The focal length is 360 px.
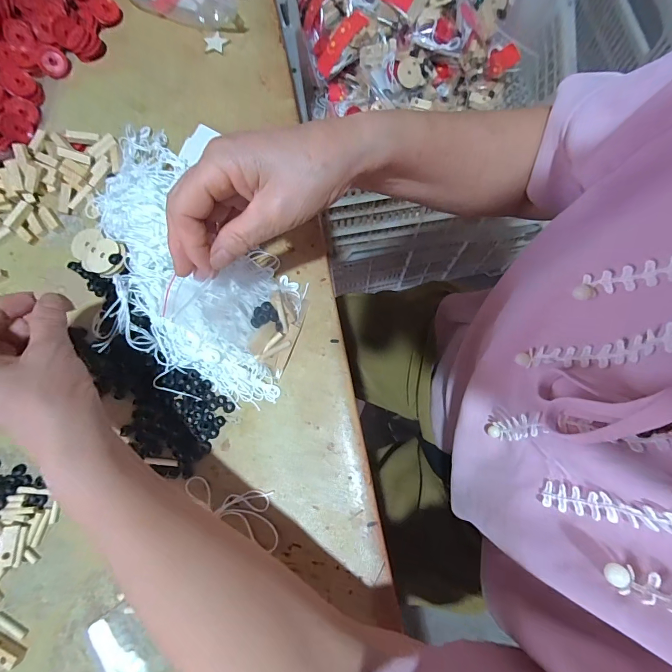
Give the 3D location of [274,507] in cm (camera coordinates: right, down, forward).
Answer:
(-5.2, 14.4, 30.6)

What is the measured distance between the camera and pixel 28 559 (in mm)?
304

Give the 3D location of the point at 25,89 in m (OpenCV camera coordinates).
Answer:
(-0.335, -0.266, 0.393)

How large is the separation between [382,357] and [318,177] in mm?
341

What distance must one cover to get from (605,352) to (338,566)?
0.25 m

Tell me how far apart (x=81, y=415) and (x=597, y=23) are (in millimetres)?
962

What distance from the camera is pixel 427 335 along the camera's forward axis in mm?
494

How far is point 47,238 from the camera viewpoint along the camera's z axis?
36.8cm

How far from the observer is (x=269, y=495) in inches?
12.04

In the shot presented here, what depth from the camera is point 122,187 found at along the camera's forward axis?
0.34 m

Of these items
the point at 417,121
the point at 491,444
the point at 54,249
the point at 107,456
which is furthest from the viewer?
the point at 54,249

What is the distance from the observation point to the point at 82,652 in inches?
11.41

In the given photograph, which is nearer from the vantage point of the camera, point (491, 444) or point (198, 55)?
point (491, 444)

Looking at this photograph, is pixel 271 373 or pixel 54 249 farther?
pixel 54 249

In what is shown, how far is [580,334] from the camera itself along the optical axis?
9.53 inches

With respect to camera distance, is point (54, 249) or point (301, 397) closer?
point (301, 397)

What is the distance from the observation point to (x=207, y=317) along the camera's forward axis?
31.1cm

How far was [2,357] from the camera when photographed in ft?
0.76

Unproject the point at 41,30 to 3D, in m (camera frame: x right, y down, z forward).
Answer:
(-0.318, -0.331, 0.394)

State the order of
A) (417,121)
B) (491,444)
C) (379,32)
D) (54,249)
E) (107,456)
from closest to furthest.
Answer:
(107,456) → (417,121) → (491,444) → (54,249) → (379,32)

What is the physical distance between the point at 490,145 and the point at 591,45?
642 millimetres

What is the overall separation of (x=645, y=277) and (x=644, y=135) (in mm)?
82

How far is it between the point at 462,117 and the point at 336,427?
266 mm
